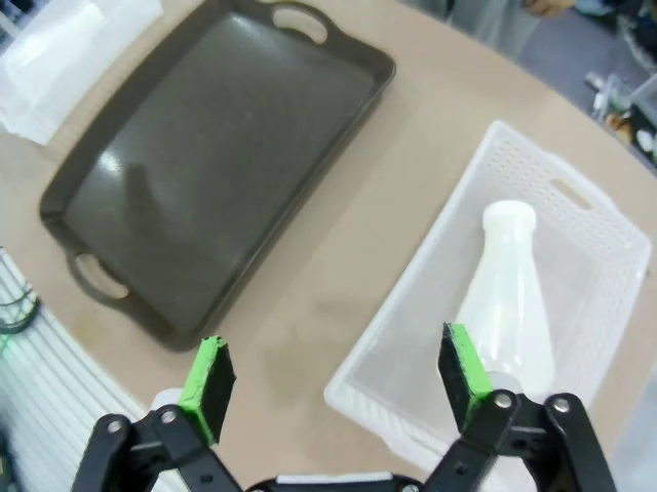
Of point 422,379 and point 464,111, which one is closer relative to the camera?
point 422,379

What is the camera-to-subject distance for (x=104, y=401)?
1.576 ft

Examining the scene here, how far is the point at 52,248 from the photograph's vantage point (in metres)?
0.378

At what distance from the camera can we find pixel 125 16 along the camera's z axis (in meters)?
0.377

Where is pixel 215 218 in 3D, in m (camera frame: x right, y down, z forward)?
(-0.117, -0.036, 0.369)

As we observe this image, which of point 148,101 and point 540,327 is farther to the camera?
point 148,101

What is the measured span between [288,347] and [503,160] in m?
0.280

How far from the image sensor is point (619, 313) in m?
0.272

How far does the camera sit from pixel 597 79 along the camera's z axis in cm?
136.5

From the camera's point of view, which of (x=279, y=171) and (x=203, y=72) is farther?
(x=203, y=72)

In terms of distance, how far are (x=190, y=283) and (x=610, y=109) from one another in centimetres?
180.1

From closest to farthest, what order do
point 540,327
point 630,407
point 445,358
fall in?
point 445,358 → point 540,327 → point 630,407

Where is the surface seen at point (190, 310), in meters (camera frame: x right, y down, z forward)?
(-0.139, 0.056, 0.355)

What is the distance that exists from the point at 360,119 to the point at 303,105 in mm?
66

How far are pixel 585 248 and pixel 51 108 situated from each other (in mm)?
686

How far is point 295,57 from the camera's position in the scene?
0.401 meters

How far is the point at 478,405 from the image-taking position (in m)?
0.092

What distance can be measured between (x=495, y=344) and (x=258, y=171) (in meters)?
0.280

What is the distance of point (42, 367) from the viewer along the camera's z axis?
49.4 centimetres

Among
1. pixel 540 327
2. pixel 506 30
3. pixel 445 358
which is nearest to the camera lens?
pixel 445 358

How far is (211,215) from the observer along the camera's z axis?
0.370 m

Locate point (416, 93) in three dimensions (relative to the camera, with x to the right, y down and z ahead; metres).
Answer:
(0.100, -0.183, 0.390)

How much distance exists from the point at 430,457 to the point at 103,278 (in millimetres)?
372
